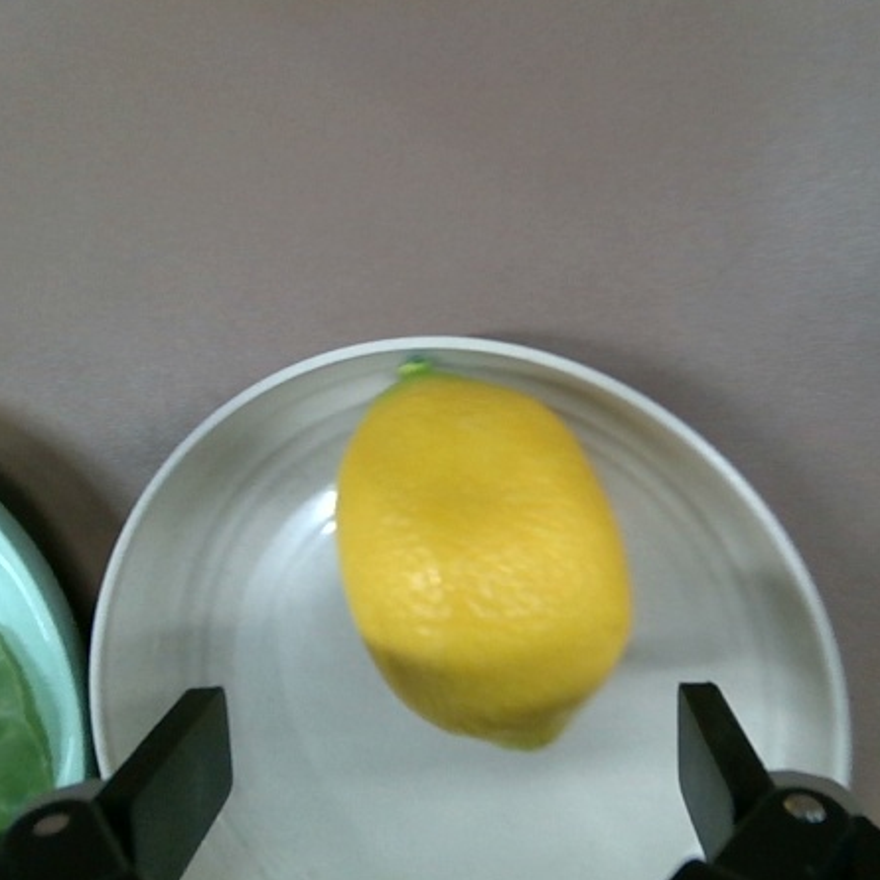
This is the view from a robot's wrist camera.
Is the lemon at 482,543 narrow enough for gripper fingers that max out at 17 centimetres? Reply YES or NO.

YES

left or right: which way does the lemon at 482,543 go to reach the plate at 221,592?

left

Along the camera's depth axis, is the plate at 221,592 farther or closer than the lemon at 482,543?

farther

